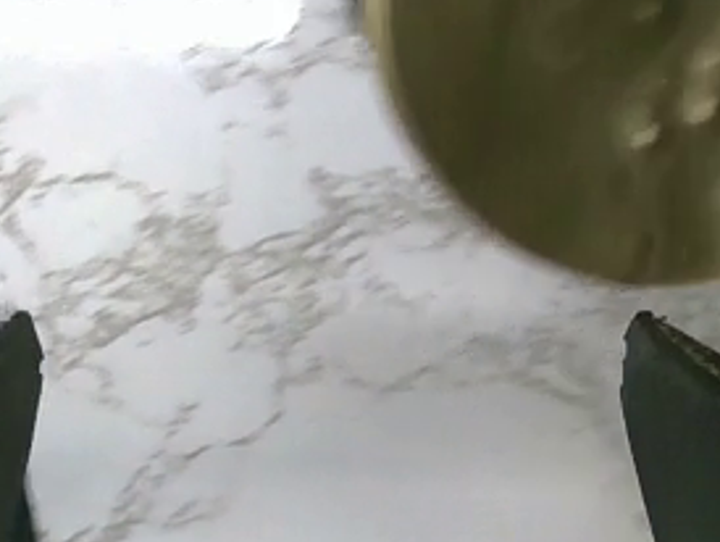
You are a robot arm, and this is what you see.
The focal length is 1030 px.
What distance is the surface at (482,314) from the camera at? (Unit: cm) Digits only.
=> 23.4
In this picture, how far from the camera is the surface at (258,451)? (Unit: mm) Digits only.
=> 257
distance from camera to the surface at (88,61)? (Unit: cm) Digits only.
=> 22.3
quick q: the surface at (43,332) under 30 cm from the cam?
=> Yes
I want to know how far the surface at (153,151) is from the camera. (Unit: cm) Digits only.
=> 22.9
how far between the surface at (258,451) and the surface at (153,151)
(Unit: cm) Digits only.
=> 7.9
